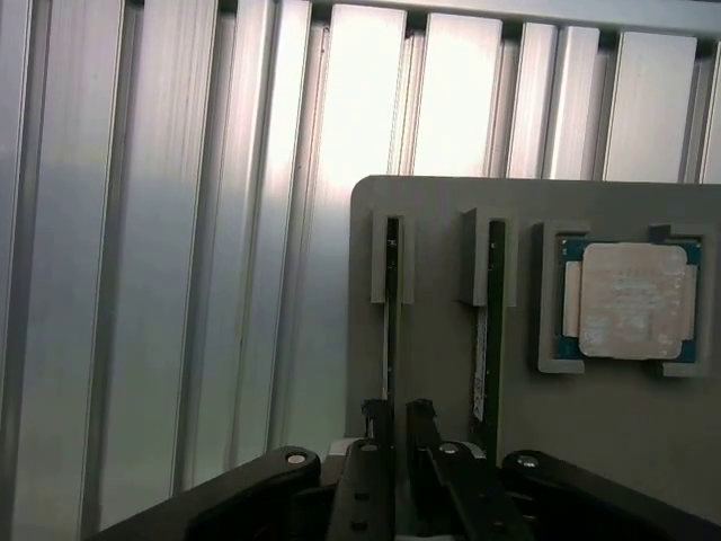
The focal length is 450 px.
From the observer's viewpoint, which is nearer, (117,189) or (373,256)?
(373,256)

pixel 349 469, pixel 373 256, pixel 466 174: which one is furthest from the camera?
pixel 466 174

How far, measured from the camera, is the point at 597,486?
8.8 centimetres

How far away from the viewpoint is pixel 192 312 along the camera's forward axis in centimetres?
18.7

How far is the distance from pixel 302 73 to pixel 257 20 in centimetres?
3.0

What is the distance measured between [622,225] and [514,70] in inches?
3.06

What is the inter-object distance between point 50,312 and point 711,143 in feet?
0.936

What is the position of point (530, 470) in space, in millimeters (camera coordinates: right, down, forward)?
(38, 43, 97)

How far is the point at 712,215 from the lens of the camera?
0.174 meters

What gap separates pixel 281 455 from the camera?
0.099 metres

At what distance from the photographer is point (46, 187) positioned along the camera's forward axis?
0.187 m

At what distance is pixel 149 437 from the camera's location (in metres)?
0.188

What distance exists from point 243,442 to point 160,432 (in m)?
0.036

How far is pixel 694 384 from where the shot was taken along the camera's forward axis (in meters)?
0.175

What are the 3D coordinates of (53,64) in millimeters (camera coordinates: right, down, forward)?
(-130, -90, 186)

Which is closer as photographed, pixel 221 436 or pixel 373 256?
pixel 373 256

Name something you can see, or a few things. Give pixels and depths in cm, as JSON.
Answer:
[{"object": "square silver CPU", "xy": [631, 300], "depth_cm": 16.3}]

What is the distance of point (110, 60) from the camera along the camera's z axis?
0.185m
